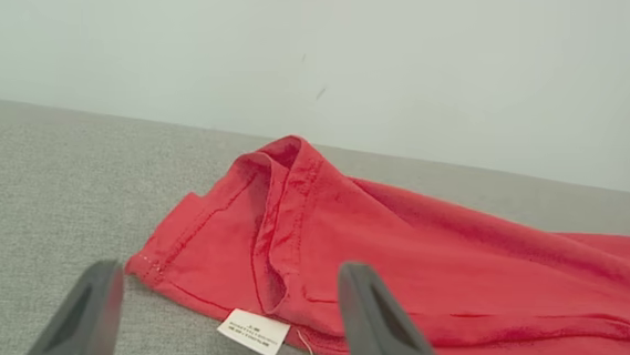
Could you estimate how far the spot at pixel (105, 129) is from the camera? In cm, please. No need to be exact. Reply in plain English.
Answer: Depth: 41 centimeters.
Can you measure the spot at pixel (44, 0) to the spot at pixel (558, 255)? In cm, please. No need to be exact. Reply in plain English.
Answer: That's roughly 54 centimeters.
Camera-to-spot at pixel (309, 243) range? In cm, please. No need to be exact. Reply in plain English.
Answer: About 29 centimeters.
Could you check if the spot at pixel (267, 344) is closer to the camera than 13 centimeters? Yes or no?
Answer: No
